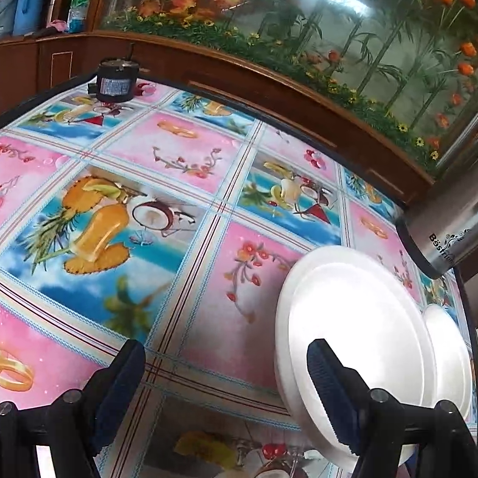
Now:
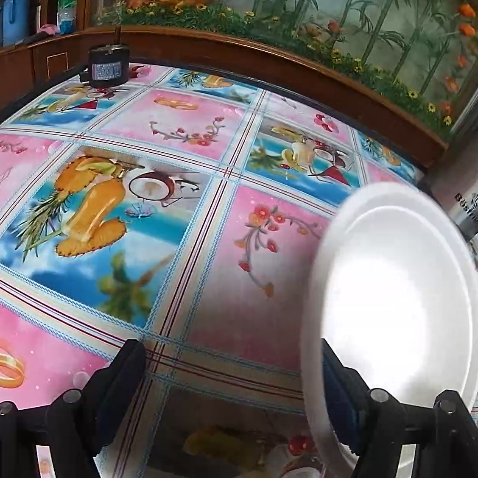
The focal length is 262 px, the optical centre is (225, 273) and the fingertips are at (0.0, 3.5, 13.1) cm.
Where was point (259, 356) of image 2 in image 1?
[241, 374]
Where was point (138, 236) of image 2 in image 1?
[140, 262]
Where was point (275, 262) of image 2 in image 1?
[257, 294]
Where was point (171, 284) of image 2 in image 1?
[168, 308]
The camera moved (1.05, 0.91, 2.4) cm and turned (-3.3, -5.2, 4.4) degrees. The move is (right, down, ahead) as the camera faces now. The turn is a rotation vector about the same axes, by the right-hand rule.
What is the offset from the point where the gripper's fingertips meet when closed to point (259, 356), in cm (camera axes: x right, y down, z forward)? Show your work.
In image 1: (241, 374)
Lens distortion: small
With the camera's turn undone = (241, 374) rotated by (3.3, 5.2, -4.4) degrees = (272, 356)
Shift in x = 272 - 259 = 13 px
Pixels from centre = 272 - 225 = 47 px
Depth = (focal length * move right - pixels from centre * move ahead) / shift = (262 * 1.05 - 47 * 2.4) / 13 = (275.1 - 112.8) / 13 = 162.3 / 13 = 12.5 cm
Right of the camera: about 1.7 cm
Down from the camera: about 4.1 cm
Offset = (right, down, depth) - fingertips = (1.7, 4.1, 12.5) - (0.0, 3.5, 13.1) = (1.7, 0.6, -0.6) cm
Between the fingers? yes
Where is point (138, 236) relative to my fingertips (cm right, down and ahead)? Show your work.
In image 1: (140, 262)
Lens distortion: small
With the camera's turn undone = (140, 262) rotated by (3.3, 5.2, -4.4) degrees = (164, 253)
Shift in x = 164 - 138 = 26 px
Pixels from centre = 164 - 225 = -61 px
Depth = (focal length * move right - pixels from centre * move ahead) / shift = (262 * 1.05 - (-61) * 2.4) / 26 = (275.1 - (-146.4)) / 26 = 421.5 / 26 = 16.2 cm
Right of the camera: about -5.6 cm
Down from the camera: about -2.4 cm
Offset = (right, down, depth) - fingertips = (-5.6, -2.4, 16.2) - (0.0, 3.5, 13.1) = (-5.6, -5.9, 3.1) cm
Between the fingers? no
